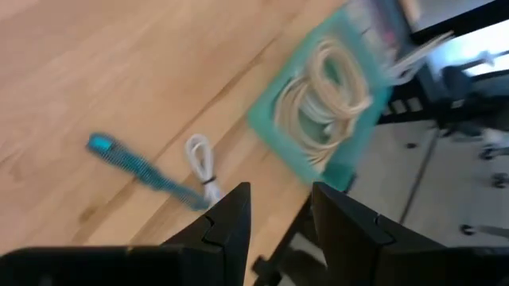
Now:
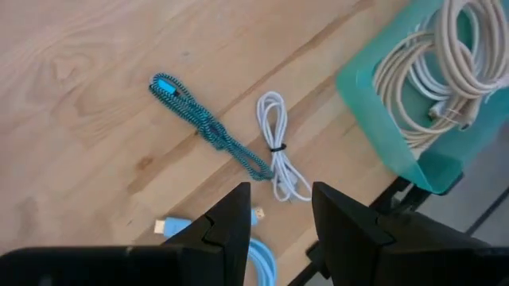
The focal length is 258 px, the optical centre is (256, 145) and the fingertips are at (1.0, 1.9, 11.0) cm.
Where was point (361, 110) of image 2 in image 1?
[270, 139]
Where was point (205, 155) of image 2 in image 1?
[145, 197]
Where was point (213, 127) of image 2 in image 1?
[148, 171]
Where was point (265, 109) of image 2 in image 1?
[192, 149]
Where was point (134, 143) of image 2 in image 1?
[74, 198]
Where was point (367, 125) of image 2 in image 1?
[279, 150]
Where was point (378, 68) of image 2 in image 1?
[277, 106]
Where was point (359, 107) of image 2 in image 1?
[269, 137]
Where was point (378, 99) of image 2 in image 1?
[282, 129]
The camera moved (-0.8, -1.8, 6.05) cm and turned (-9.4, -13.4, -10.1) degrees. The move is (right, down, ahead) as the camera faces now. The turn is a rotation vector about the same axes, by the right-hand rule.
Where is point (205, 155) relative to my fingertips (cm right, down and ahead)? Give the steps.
Match in image 1: (145, 197)
Lens distortion: small
With the camera's turn undone = (145, 197) rotated by (9.4, 13.4, 10.1) degrees = (209, 139)
Shift in y = 139 − 155 = -16 px
Pixels from centre = 139 − 145 = -6 px
Depth = (focal length × move down − pixels from centre × move ahead) ÷ shift = (258 × (-1.8) − (-6) × 6.05) ÷ (-16) = (-464.4 − (-36.3)) ÷ (-16) = -428.1 ÷ (-16) = 26.8 cm
Right of the camera = (x − centre x) × depth ÷ focal length = (205 − 256) × 26.8 ÷ 258 = -5.3 cm
Down from the camera = (y − centre y) × depth ÷ focal length = (155 − 145) × 26.8 ÷ 258 = 1.0 cm
From the fingertips = (right, down, depth) − fingertips = (-5.3, 1.0, 26.8) − (1.0, 1.9, 11.0) = (-6.3, -0.9, 15.8) cm
Would closing now pinch that exact spot? no
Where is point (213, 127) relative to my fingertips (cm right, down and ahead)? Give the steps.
Match in image 1: (148, 171)
Lens distortion: small, but the point shifts too little to triangulate reliably
Estimated depth ≈ 25.7 cm
Right of the camera = (x − centre x) × depth ÷ focal length = (213 − 256) × 25.7 ÷ 258 = -4.3 cm
Down from the camera = (y − centre y) × depth ÷ focal length = (127 − 145) × 25.7 ÷ 258 = -1.8 cm
From the fingertips = (right, down, depth) − fingertips = (-4.3, -1.8, 25.7) − (1.0, 1.9, 11.0) = (-5.3, -3.7, 14.7) cm
Would closing now pinch that exact spot? no
